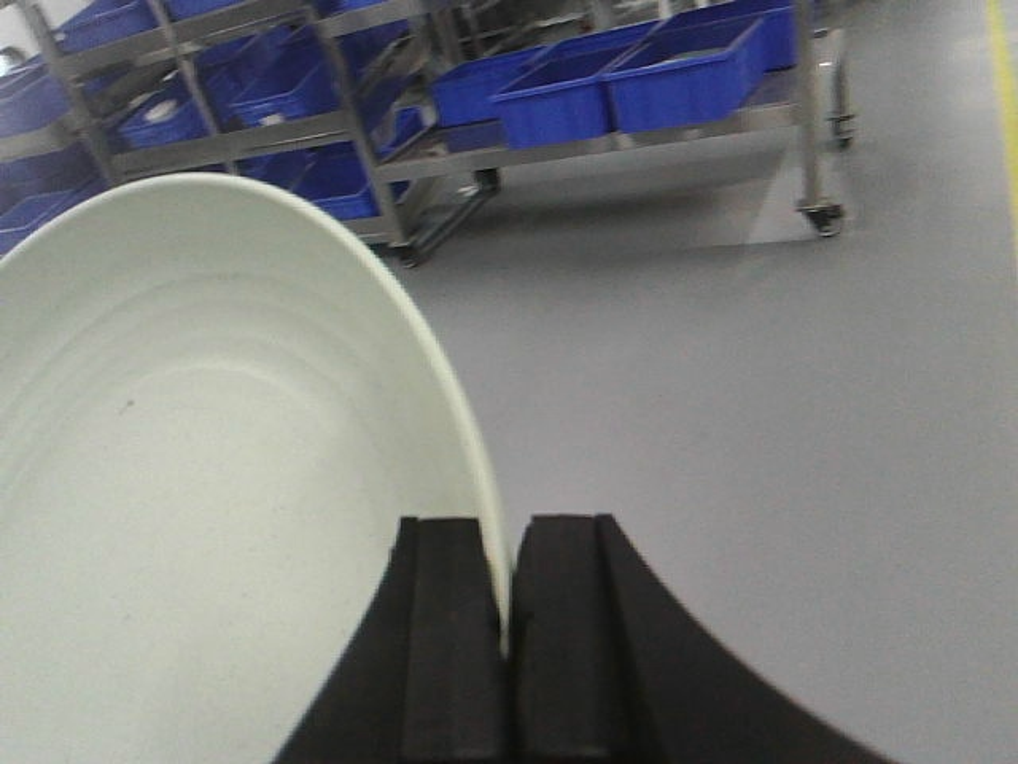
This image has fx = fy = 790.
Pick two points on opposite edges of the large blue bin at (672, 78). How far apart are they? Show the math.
Physical size ≈ 45.2 cm
Opposite edges: (608, 90), (762, 63)
Apparent size = √((762 - 608)² + (90 - 63)²) = 156 px
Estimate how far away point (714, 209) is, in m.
2.563
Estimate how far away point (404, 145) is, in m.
2.912
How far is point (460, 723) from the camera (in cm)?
7.9
